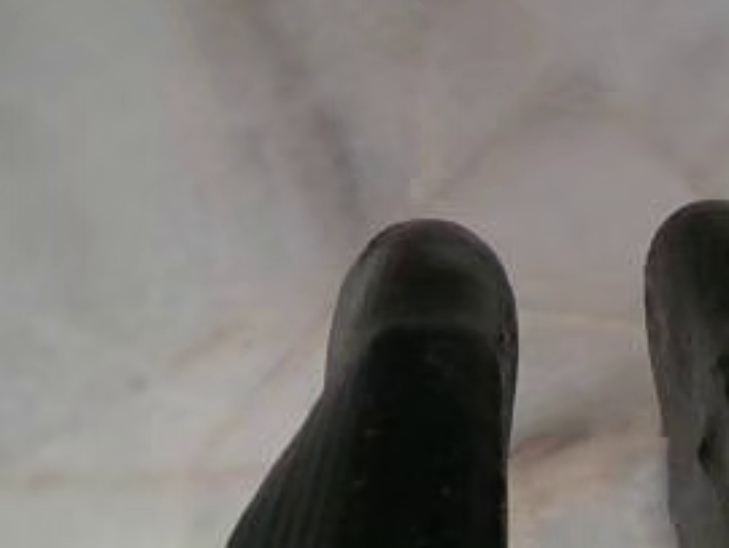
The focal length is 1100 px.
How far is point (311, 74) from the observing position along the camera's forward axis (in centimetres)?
68.9

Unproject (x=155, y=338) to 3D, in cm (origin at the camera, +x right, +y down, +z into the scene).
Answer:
(-12.7, 3.9, 70.3)

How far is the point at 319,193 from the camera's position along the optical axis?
68.7 cm

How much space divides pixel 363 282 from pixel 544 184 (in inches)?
22.97

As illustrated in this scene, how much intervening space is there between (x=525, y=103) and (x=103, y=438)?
1.092 ft

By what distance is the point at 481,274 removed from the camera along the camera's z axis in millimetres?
92

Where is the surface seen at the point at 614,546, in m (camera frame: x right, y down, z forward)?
(0.149, 0.163, 0.648)

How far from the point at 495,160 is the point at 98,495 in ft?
1.051

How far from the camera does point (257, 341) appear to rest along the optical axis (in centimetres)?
69.3

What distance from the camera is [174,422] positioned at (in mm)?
700

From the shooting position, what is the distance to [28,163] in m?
0.720

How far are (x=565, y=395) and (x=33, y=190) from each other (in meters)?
0.357

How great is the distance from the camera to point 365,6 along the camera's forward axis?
685mm

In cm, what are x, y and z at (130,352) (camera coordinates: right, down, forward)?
(-14.2, 4.8, 70.6)

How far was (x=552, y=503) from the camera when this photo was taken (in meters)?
0.657

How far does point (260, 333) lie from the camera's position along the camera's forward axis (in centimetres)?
69.2
